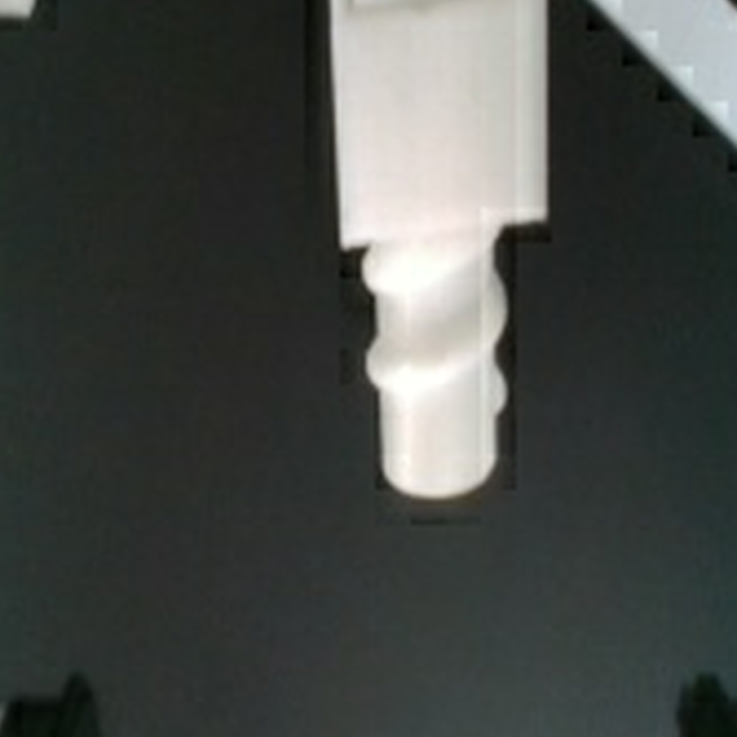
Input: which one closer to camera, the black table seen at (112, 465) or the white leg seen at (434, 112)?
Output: the white leg
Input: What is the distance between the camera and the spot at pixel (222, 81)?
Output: 13.2 cm
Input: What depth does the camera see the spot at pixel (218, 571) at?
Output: 14.6 cm
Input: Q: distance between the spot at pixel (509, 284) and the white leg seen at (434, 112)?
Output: 4.0 cm
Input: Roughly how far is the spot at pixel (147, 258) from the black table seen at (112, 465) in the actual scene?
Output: 2.6 cm
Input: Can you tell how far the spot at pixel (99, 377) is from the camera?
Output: 13.9 cm
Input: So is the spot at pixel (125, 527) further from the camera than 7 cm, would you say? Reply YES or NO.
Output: YES
